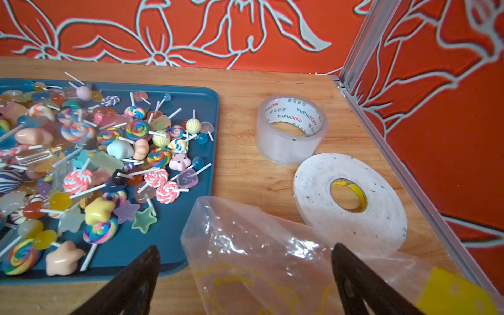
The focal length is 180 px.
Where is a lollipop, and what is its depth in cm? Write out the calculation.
Location: (160, 155)
Edges: (147, 157), (170, 157)
Apparent size = 170 - 147 = 23 px
Real size ≈ 2.6 cm
Distance from the camera = focal length · real size / apparent size = 180 · 2.6 / 23 = 20.3 cm
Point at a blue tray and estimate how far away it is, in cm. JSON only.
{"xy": [116, 253], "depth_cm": 15.7}
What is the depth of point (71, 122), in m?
0.198
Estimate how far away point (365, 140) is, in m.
0.293
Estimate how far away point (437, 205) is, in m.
0.241
